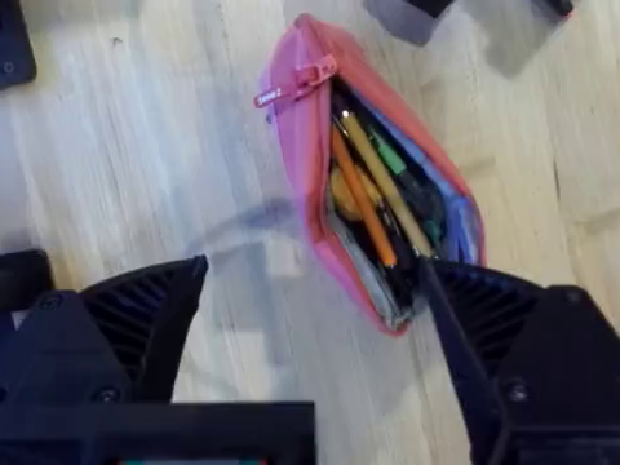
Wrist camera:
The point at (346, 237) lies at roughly 0.325 meters from the camera.
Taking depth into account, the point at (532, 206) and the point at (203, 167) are 0.259 meters apart.
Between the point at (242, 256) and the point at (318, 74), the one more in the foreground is the point at (318, 74).
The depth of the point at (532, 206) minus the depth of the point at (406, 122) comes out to 0.095 meters.
